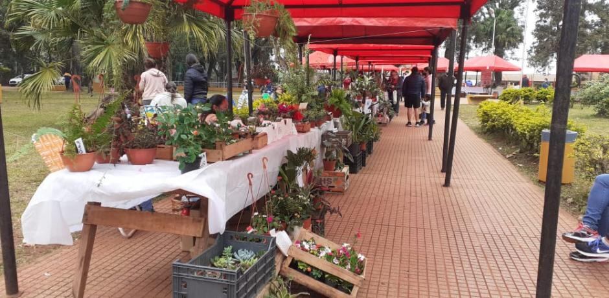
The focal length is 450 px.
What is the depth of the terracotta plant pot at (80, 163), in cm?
263.2
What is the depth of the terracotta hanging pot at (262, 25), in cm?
431.2
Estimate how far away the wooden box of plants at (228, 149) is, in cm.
285.2
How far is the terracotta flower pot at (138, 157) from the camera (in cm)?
280.7
